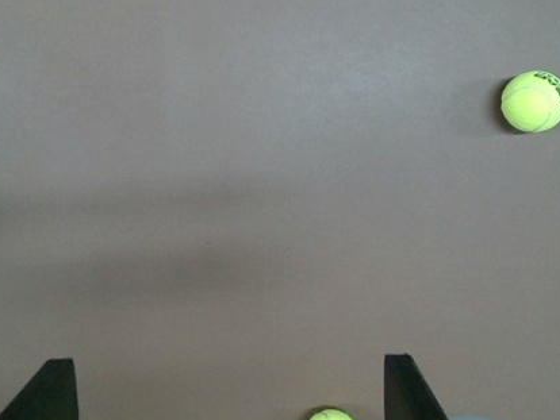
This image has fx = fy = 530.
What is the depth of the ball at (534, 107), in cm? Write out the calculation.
Actual span ≈ 6.4 cm
Edge pixels: (534, 70), (534, 131)
Span in the image = 131 - 70 = 61 px
Depth = focal length × actual span / span in the image = 530 × 6.4 / 61 = 55.6 cm
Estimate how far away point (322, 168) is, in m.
0.614
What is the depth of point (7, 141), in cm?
61.8
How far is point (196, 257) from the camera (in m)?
0.628
